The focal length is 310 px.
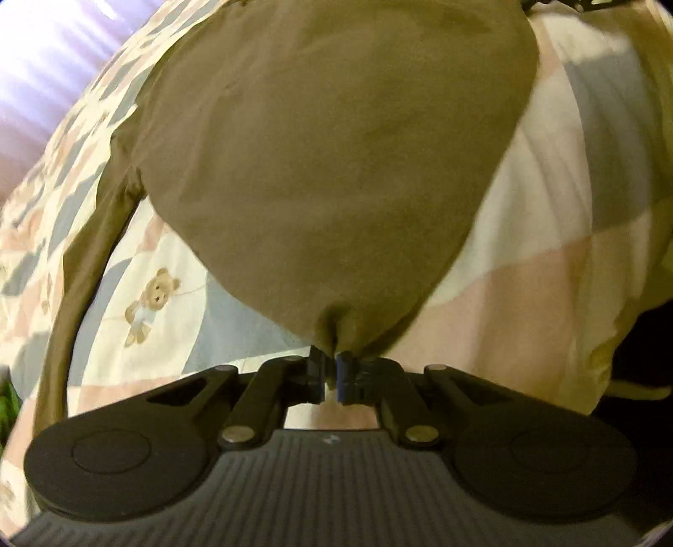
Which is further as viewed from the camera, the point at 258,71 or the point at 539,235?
the point at 258,71

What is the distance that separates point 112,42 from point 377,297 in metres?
1.883

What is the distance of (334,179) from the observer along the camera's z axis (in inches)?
6.33

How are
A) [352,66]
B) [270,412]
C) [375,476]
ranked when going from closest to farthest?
[375,476], [270,412], [352,66]

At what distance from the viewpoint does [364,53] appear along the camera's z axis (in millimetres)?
181

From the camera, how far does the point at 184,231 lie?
212 mm

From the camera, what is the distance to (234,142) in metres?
0.207

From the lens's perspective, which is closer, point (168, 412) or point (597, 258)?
point (168, 412)

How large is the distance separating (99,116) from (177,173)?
1.906 ft

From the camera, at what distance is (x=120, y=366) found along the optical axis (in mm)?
200

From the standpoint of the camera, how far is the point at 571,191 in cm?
11.7

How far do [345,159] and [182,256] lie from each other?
139mm

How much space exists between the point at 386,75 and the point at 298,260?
0.425 ft

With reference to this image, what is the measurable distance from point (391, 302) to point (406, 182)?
5.9cm

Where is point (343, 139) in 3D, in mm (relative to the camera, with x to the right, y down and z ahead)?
(7, -68, 164)

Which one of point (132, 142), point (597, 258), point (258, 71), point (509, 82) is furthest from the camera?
point (132, 142)

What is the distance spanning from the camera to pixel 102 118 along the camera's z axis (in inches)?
19.77

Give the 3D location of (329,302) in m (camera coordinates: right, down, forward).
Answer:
(-0.001, 0.019, 0.142)

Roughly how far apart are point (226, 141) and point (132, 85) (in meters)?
0.527

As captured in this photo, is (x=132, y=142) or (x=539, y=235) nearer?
(x=539, y=235)

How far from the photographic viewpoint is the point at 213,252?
0.188 meters

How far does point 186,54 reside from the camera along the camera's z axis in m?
0.333

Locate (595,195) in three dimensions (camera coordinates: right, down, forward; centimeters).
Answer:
(13.2, -3.3, 11.1)
